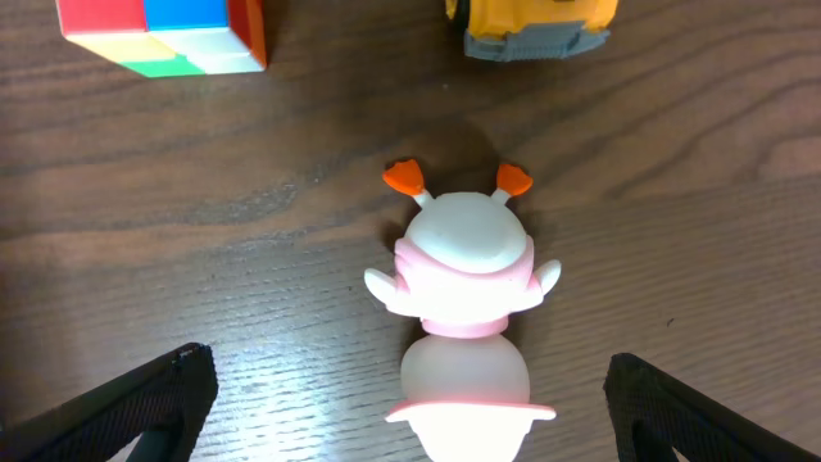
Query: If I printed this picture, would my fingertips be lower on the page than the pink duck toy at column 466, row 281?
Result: Yes.
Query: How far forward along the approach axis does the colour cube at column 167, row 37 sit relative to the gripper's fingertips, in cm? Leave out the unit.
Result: 7.2
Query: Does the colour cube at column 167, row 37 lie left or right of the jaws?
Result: left
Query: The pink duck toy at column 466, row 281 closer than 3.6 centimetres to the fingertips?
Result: No.
